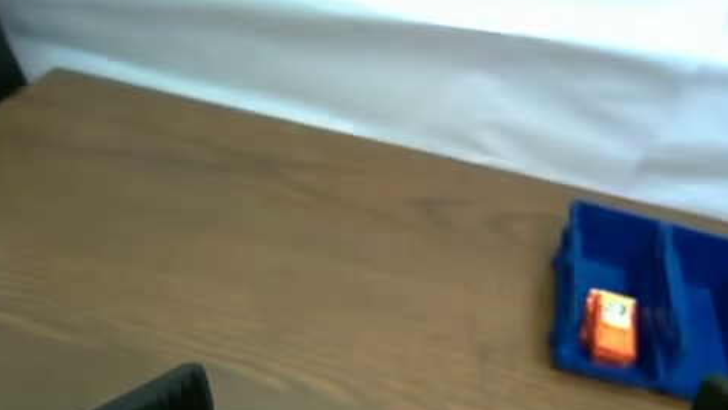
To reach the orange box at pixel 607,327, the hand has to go right.
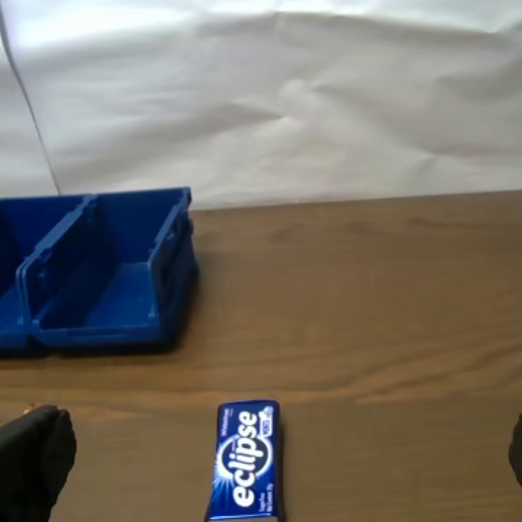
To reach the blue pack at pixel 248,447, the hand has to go left.
